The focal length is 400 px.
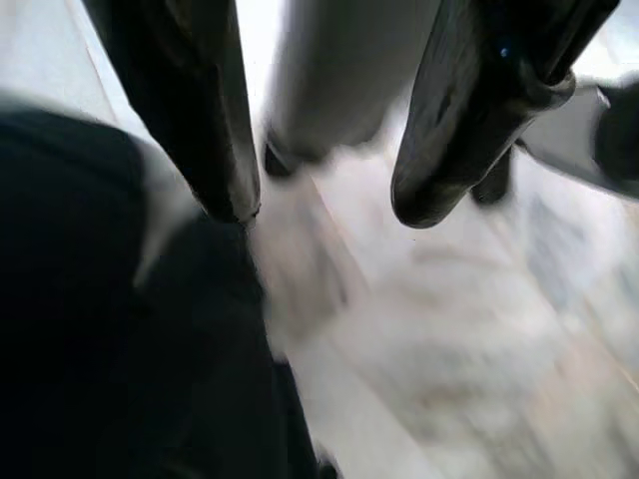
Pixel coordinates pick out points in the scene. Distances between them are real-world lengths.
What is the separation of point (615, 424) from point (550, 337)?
19.9 cm

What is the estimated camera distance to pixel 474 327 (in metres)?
0.645

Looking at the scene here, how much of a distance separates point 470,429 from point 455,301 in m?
0.215

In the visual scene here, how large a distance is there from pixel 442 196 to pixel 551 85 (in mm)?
27

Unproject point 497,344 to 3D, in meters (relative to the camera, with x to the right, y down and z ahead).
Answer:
(0.294, 0.162, 0.649)

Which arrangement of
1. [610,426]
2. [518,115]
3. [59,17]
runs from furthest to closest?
[610,426] > [59,17] > [518,115]

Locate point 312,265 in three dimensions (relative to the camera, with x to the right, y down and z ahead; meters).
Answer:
(-0.012, 0.030, 0.614)

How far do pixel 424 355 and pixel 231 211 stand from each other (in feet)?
1.988

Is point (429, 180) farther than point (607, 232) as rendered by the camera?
No

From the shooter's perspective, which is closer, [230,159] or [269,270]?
[230,159]

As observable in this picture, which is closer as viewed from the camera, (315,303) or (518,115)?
(518,115)

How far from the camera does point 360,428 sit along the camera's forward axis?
24.59 inches

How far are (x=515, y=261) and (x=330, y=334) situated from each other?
0.325 metres

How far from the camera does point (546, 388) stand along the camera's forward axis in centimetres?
65.9

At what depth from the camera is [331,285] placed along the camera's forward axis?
0.618m

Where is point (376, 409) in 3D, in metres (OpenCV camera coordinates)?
(0.091, 0.260, 0.628)

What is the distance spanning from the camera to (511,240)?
0.644 m

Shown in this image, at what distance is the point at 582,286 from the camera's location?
0.655 metres

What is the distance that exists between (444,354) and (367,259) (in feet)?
0.660

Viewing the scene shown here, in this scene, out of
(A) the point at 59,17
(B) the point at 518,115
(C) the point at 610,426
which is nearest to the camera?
(B) the point at 518,115

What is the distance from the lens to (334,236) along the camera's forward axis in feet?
2.028

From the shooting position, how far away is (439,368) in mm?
641

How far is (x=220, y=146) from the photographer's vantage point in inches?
2.69
